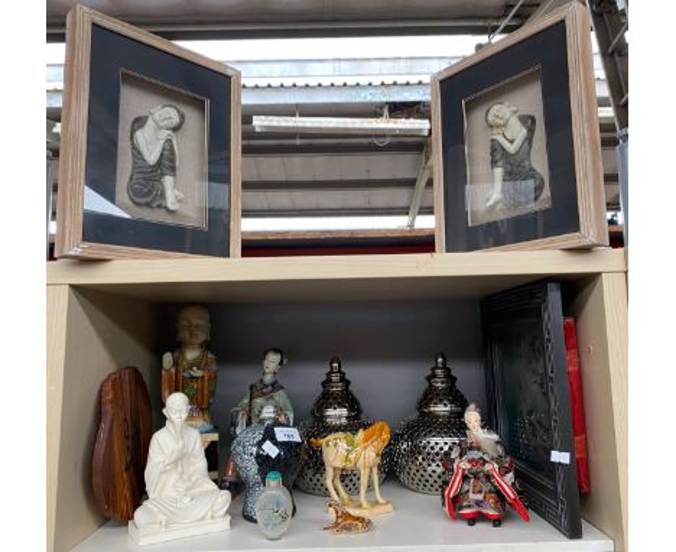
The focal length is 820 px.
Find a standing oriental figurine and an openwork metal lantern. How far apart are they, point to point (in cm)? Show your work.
Standing oriental figurine: at (256, 406), depth ≈ 119.3 cm
Openwork metal lantern: at (429, 432), depth ≈ 114.0 cm
Offset across the image ≈ 24.8 cm
Depth offset = 119.3 − 114.0 = 5.3 cm
Straight-line distance = √(offset across the image² + depth offset²) = √(24.8² + 5.3²) = 25.4 cm
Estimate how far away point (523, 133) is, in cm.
104.2
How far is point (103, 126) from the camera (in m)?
0.99
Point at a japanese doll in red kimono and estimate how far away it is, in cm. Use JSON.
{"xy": [480, 476], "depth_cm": 102.2}
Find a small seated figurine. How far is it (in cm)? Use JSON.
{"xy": [178, 484], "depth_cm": 102.9}
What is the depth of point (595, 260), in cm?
96.4
